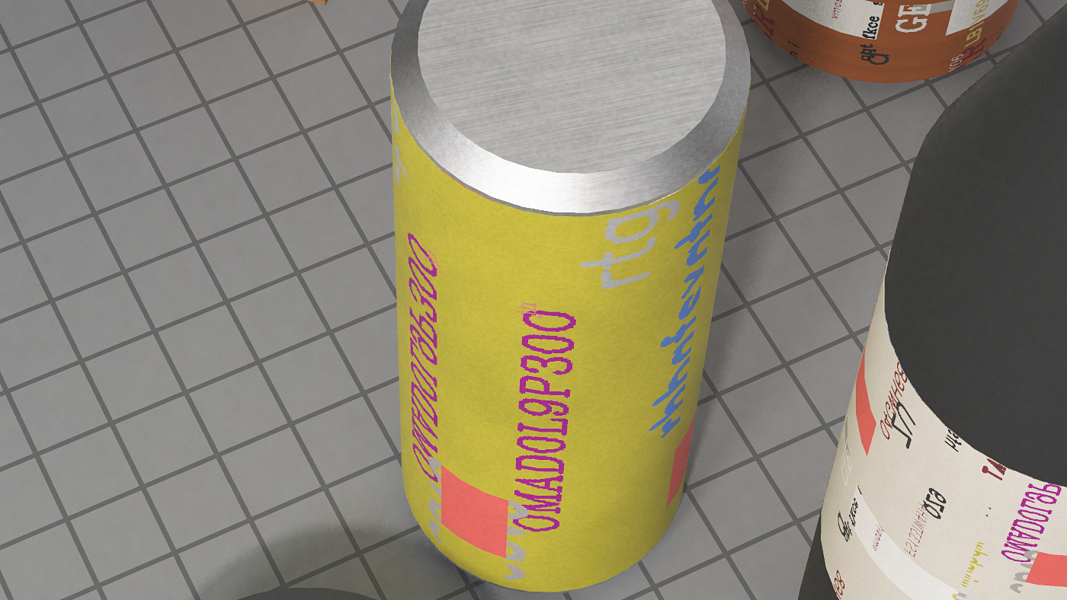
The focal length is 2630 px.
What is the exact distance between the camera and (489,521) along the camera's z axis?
1.505ft

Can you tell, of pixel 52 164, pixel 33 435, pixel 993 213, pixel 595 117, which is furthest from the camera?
pixel 52 164

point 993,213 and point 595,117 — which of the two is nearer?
point 993,213

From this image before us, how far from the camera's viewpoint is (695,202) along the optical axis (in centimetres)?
38.3

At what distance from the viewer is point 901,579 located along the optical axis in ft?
1.36

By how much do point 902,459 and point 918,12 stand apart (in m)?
0.15

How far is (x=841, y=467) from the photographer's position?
424mm

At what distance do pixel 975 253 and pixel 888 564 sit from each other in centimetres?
8.1

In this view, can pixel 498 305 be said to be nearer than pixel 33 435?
Yes

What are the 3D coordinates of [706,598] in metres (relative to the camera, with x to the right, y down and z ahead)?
(0.032, 0.055, 0.484)

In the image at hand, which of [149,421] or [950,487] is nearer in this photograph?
[950,487]

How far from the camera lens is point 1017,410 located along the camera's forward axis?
35.7 centimetres

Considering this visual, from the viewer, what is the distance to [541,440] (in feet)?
1.41

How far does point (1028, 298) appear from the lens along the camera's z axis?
0.34 metres

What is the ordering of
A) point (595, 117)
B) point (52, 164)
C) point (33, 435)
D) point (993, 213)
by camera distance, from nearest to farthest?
1. point (993, 213)
2. point (595, 117)
3. point (33, 435)
4. point (52, 164)

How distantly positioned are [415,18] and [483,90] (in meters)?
0.02

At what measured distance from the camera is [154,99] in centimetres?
53.9

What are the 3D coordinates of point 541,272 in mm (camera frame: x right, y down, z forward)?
(1, -4, 386)

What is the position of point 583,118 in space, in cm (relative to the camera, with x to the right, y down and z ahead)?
(0.7, -2.6, 37.6)

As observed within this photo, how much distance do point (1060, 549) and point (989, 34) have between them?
0.18 m

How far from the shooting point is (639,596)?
1.587ft

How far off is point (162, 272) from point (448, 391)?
0.11m

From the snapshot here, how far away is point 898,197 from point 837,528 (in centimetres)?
11.9
